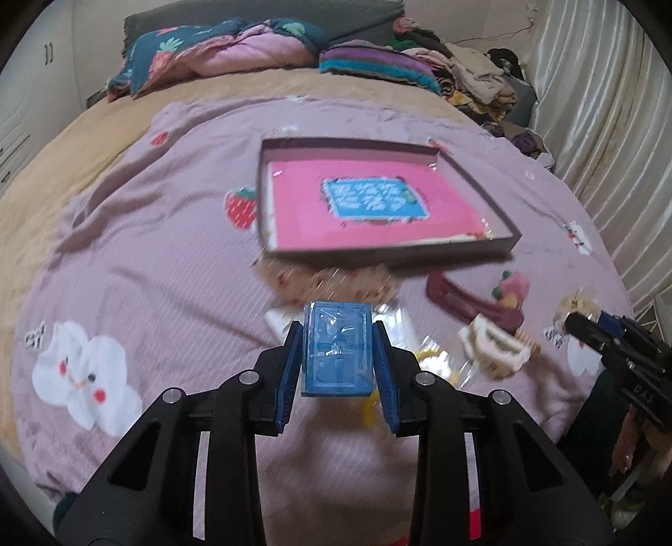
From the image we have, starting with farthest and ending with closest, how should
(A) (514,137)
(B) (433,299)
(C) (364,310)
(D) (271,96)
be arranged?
(A) (514,137) → (D) (271,96) → (B) (433,299) → (C) (364,310)

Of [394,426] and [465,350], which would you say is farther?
[465,350]

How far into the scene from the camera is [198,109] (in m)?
0.442

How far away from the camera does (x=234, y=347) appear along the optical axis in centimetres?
18.1

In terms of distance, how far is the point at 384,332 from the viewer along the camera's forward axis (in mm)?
107

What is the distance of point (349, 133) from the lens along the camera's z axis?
1.437 feet

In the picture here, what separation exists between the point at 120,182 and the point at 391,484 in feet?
1.510

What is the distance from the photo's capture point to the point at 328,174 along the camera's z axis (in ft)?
1.133

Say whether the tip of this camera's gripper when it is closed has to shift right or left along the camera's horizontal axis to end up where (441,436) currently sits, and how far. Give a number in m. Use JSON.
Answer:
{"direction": "right", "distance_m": 0.027}

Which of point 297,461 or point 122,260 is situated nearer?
point 297,461

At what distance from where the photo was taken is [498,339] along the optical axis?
19.1cm

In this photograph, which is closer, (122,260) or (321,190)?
(122,260)

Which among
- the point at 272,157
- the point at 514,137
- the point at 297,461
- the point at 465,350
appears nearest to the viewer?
the point at 297,461

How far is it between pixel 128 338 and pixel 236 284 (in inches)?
4.59

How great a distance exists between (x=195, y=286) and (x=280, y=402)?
0.174m

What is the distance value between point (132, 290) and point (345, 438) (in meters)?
0.227

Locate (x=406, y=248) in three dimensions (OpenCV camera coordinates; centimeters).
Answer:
(6.1, -1.7, 21.9)

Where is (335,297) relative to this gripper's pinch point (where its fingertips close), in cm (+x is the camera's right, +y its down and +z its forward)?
(0.0, -1.7, 2.1)

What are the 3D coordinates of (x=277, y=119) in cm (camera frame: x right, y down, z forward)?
(-11.6, -29.4, 44.3)

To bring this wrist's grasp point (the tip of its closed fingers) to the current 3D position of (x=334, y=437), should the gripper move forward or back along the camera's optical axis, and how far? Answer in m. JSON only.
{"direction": "forward", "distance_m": 0.020}

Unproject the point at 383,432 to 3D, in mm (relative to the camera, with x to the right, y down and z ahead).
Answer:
(34, 117, 155)

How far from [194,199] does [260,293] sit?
0.532ft

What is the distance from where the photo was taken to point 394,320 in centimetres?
19.8

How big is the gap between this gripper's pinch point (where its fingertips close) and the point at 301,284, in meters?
0.056

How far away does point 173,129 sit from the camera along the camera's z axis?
1.205 ft

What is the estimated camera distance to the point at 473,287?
24.9 cm

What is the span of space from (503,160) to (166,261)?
72.0cm
